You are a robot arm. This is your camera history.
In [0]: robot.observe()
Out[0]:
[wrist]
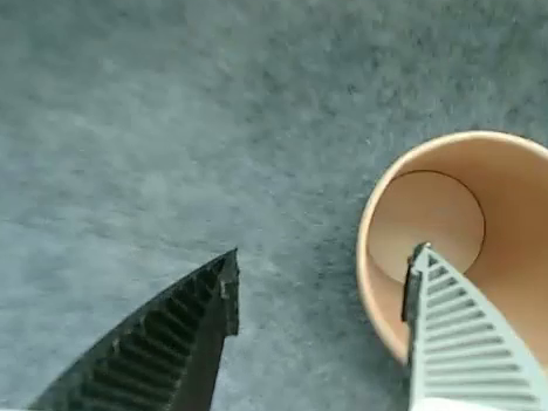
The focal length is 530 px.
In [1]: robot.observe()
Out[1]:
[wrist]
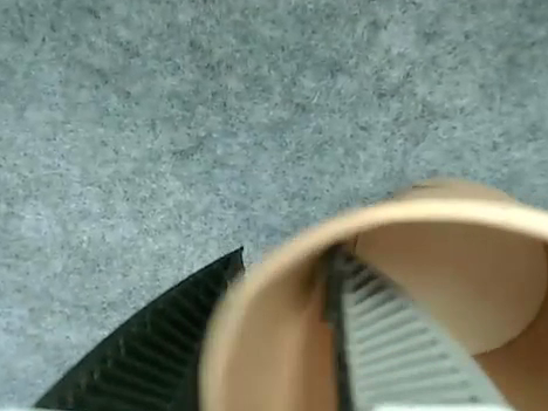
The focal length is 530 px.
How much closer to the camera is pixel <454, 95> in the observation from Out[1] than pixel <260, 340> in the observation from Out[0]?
10 centimeters
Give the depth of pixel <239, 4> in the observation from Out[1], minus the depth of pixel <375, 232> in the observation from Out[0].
-10 centimeters
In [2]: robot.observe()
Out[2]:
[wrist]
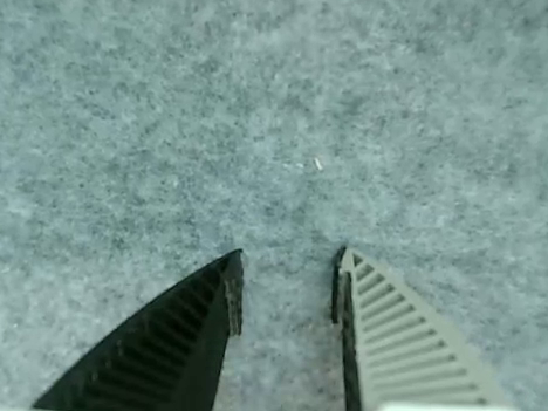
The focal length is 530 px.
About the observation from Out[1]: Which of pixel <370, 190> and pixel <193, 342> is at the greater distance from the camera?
Pixel <370, 190>
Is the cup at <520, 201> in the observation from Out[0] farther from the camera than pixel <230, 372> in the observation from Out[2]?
Yes
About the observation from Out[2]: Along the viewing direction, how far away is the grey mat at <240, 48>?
Approximately 11 centimeters
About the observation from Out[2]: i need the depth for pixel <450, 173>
Approximately 11 centimeters
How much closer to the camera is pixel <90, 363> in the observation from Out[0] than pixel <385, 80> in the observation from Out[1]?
5 centimeters
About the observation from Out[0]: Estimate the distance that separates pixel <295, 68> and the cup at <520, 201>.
Approximately 11 centimeters
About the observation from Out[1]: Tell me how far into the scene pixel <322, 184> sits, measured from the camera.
Approximately 15 centimeters
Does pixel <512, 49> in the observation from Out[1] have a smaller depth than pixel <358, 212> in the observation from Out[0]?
Yes
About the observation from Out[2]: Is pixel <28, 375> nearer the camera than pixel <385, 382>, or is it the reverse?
Pixel <385, 382>
